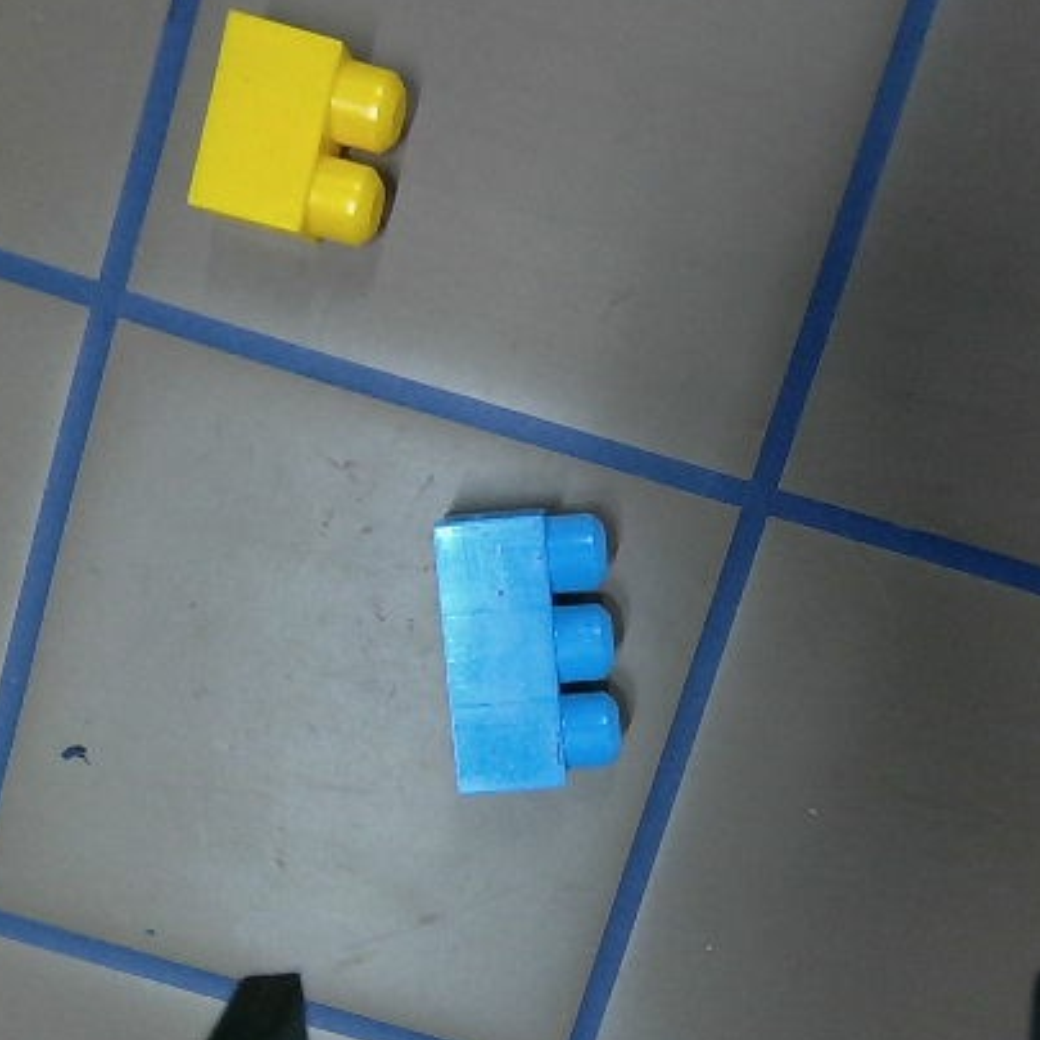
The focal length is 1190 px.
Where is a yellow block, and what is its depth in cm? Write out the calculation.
Location: (296, 98)
Opposite edges: (278, 226), (323, 36)
Size in the image = √((323 - 278)² + (226 - 36)²) = 195 px
Actual size ≈ 6.1 cm
Depth = focal length × actual size / size in the image = 1190 × 6.1 / 195 = 37.2 cm
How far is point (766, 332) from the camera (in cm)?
42.0
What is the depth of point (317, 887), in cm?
44.8
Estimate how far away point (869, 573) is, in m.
0.431
